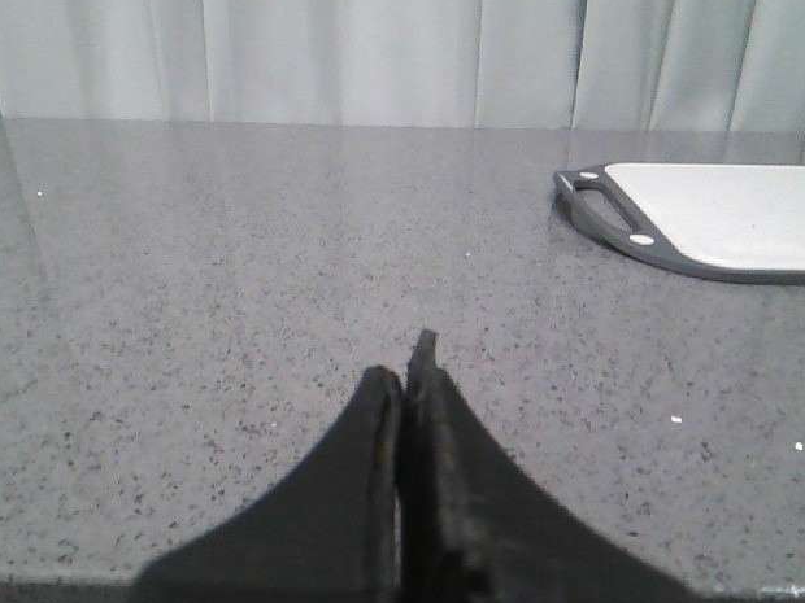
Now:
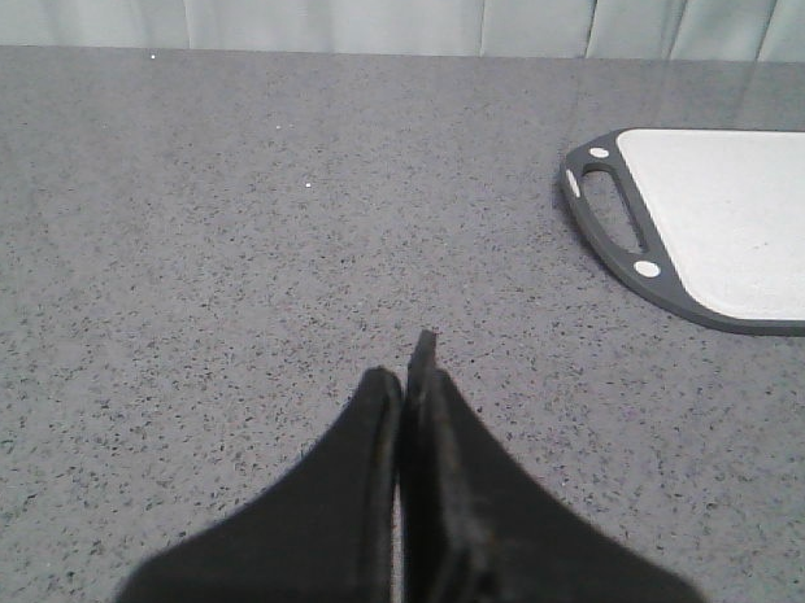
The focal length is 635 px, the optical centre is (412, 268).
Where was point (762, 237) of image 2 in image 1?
[750, 223]
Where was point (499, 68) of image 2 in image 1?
[492, 135]
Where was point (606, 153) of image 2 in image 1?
[596, 175]
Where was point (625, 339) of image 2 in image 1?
[624, 285]
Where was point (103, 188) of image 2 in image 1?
[121, 197]
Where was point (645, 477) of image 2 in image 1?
[654, 371]
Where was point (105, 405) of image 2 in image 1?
[108, 322]
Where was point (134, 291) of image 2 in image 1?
[144, 255]
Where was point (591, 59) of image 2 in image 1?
[577, 129]
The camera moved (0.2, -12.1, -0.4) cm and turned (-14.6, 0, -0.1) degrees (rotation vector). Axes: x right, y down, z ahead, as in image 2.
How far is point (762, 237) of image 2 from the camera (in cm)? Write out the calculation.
Same point in image 1: (750, 223)
Lens distortion: small
Corrected for the turn = (750, 223) rotated by (14.6, 0, 0.1) degrees = (768, 54)
Disparity in y = 54 - 237 = -183 px
Pixels from centre = 54 - 268 = -214 px
Depth = (focal length * move down - pixels from centre * move ahead) / disparity = (635 * (-12.1) - (-214) * (-0.4)) / (-183) = (-7683.5 - 85.6) / (-183) = -7769.1 / (-183) = 42.5 cm
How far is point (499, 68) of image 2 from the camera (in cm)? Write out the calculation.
Same point in image 1: (492, 135)
Lens distortion: small
Corrected for the turn = (492, 135) rotated by (14.6, 0, 0.1) degrees = (500, -47)
Disparity in y = -47 - 68 = -115 px
Pixels from centre = -47 - 268 = -315 px
Depth = (focal length * move down - pixels from centre * move ahead) / disparity = (635 * (-12.1) - (-315) * (-0.4)) / (-115) = (-7683.5 - 126) / (-115) = -7809.5 / (-115) = 67.9 cm
